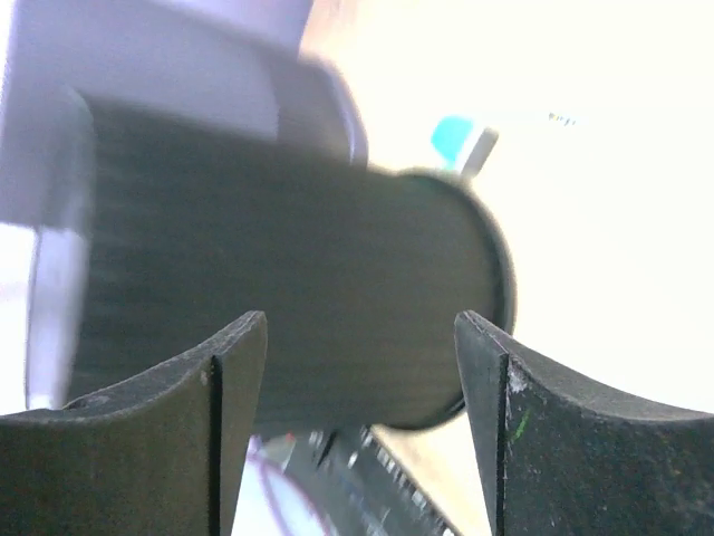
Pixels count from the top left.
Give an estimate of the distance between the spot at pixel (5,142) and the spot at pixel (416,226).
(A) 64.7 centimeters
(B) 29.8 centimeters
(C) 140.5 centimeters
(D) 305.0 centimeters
(B) 29.8 centimeters
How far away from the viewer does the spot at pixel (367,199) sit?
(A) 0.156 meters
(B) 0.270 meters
(B) 0.270 meters
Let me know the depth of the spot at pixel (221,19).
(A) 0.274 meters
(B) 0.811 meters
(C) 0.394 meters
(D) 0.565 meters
(D) 0.565 meters
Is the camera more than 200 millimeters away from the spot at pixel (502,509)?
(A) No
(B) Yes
(A) No
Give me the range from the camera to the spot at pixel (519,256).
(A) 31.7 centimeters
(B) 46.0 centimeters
(A) 31.7 centimeters
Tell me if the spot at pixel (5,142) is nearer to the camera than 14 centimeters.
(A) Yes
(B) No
(B) No
